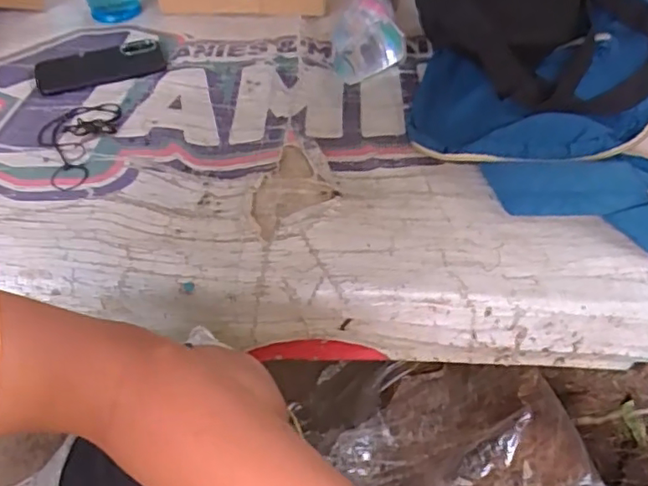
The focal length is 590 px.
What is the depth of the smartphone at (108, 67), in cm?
77.9
